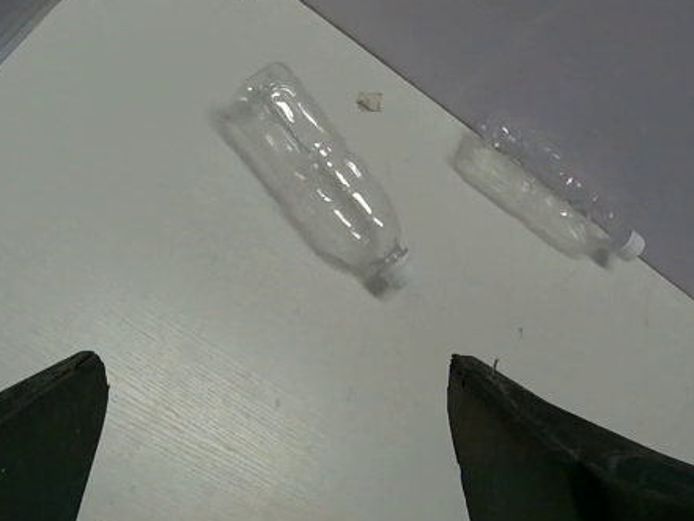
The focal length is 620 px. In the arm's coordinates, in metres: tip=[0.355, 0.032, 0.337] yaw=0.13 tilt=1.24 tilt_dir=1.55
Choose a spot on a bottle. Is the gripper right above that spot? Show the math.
Bottle: pixel (279, 129)
Going straight down, the gripper lands at: (107, 456)
Offset right in the image: about 0.119 m
Offset up in the image: about 0.285 m
Image right, in the arm's axes = (cos(yaw), sin(yaw)) = (cos(0.13), sin(0.13)) = (0.992, 0.130)
Image up, in the arm's axes = (-sin(yaw), cos(yaw)) = (-0.130, 0.992)
Move = offset right * image right + offset up * image up = 0.119 * (0.992, 0.130) + 0.285 * (-0.130, 0.992) = (0.081, 0.298) m
Target = tip + move = (0.355, 0.032) + (0.081, 0.298) = (0.436, 0.330) m
Length of the move = sqrt(0.081^2 + 0.298^2) = 0.309 m
Lined up (within 0.02 m)? 0.309 >= 0.02, so no
